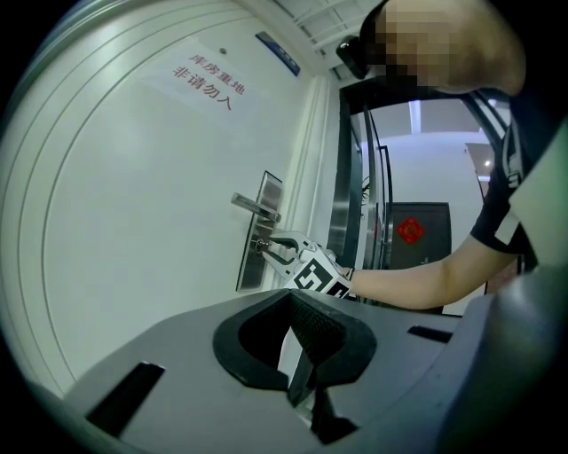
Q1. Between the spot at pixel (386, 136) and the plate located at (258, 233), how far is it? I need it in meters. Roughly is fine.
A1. 4.96 m

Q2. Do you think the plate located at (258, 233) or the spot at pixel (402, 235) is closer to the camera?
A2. The plate located at (258, 233)

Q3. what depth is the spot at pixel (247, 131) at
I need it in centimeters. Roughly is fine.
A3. 31 cm

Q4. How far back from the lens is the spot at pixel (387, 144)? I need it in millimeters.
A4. 3055 mm

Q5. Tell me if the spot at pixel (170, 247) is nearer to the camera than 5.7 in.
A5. Nope

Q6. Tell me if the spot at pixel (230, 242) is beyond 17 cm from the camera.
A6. Yep

